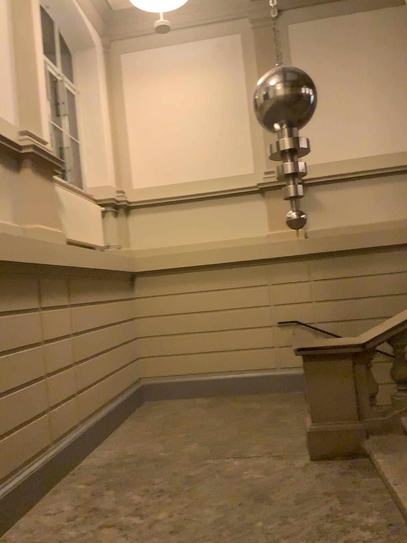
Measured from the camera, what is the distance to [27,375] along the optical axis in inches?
149

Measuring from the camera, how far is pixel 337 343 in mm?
3998

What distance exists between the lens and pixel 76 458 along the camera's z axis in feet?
14.3

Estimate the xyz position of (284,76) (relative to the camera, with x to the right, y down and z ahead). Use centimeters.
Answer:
(72, -166, 396)

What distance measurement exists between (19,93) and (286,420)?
14.1 ft

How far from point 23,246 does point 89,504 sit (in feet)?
7.00

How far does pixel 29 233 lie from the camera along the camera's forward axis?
4273mm

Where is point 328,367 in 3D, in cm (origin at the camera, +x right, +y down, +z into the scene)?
(110, 89, 395)

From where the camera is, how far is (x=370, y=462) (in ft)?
11.5

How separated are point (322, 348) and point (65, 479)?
2.52 m

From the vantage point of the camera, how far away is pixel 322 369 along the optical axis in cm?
395

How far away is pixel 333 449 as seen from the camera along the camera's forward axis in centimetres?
386

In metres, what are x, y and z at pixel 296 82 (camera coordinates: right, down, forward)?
(0.83, -1.61, 3.98)

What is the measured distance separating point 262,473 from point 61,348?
2.23 meters

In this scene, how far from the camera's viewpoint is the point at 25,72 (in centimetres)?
441

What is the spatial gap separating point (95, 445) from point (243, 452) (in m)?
1.59

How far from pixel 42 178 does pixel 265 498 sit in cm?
353

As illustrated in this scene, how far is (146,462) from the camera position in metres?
4.12
